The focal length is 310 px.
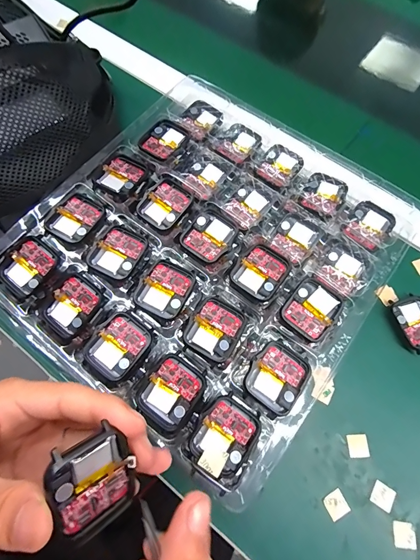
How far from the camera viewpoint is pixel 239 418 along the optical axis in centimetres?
21.5

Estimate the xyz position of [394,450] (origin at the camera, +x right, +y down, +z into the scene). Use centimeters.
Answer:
(14.2, 13.1, 24.6)

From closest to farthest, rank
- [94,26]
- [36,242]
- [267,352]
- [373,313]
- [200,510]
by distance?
[200,510] → [267,352] → [36,242] → [373,313] → [94,26]

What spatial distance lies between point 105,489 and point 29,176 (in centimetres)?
26.9

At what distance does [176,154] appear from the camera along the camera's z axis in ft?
0.95

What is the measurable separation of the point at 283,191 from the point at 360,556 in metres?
0.28

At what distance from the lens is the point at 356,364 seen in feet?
0.89

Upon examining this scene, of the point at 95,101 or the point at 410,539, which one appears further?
the point at 95,101

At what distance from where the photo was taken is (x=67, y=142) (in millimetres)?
297

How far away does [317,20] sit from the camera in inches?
36.37

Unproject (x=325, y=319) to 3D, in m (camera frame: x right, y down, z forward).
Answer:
(0.088, 0.030, 0.240)

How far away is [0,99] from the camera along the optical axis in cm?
25.2

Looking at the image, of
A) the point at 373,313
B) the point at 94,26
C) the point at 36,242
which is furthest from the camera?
the point at 94,26

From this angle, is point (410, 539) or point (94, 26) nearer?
point (410, 539)

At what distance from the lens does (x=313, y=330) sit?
0.780 ft

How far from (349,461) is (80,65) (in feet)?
1.40

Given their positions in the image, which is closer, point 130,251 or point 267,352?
point 267,352

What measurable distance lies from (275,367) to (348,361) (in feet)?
0.29

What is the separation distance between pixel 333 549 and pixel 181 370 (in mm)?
164

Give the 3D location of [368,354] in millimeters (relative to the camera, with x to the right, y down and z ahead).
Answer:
(137, 64, 275)

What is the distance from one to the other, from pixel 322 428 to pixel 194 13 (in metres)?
1.47

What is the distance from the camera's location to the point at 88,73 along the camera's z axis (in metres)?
0.31

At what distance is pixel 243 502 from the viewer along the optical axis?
0.686 ft
